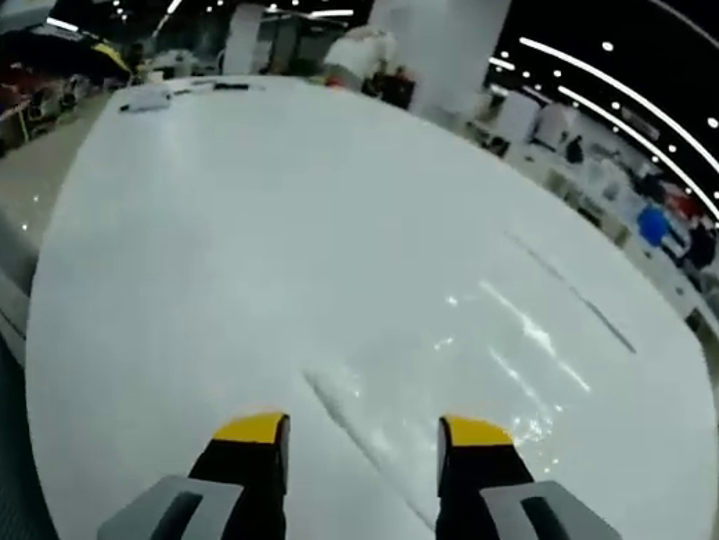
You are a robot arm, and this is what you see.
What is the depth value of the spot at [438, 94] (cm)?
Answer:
228.3cm.
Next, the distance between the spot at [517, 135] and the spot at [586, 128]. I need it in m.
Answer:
Close to 3.608m.
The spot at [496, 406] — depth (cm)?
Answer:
It's roughly 18.3cm from the lens.
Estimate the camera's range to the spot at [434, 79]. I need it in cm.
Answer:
About 215.4cm from the camera.
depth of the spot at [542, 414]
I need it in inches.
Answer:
7.2in.
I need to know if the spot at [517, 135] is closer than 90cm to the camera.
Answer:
no
